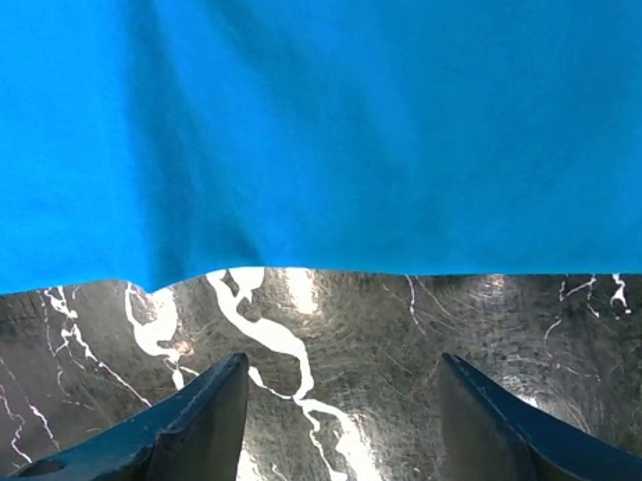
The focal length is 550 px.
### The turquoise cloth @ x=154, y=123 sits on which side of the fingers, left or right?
Left, as far as I can tell.

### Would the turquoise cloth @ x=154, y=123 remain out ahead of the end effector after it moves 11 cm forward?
no

